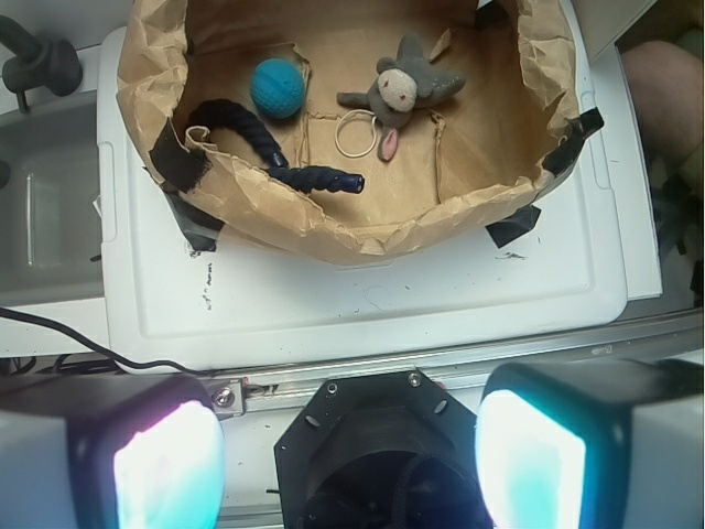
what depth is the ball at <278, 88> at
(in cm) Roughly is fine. 25 centimetres
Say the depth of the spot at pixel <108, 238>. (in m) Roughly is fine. 0.28 metres
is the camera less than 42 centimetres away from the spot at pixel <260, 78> Yes
